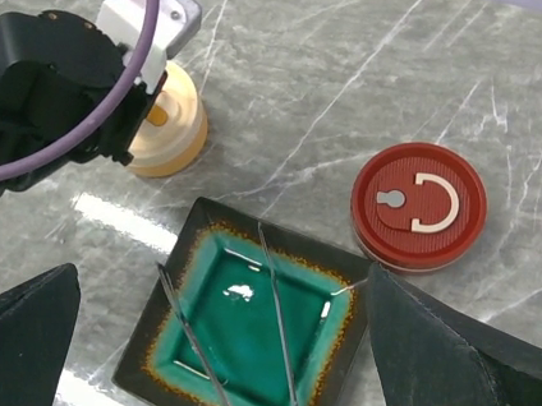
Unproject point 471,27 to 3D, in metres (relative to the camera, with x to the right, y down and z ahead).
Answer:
(0.222, -0.196, 0.579)

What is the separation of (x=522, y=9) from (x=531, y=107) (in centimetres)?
12.2

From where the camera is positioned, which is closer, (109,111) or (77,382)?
(109,111)

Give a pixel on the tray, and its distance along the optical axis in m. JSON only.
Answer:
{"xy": [138, 359], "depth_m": 0.482}

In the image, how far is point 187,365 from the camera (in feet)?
1.582

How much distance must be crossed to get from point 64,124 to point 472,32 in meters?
0.470

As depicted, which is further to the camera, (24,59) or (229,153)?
(229,153)

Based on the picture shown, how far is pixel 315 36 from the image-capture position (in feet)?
1.966

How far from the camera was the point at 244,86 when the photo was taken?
0.589 metres

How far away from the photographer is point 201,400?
18.35 inches

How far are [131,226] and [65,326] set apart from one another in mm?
424

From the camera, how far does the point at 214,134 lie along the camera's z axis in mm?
574

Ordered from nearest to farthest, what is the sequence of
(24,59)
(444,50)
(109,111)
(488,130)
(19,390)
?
(19,390)
(24,59)
(109,111)
(488,130)
(444,50)

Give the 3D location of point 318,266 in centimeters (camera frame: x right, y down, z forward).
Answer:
(4.6, 6.2, 49.2)

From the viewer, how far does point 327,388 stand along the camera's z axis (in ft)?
1.477

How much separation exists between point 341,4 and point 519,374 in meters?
0.598

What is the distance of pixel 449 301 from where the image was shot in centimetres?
48.7

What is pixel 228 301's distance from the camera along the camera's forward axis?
0.499 meters
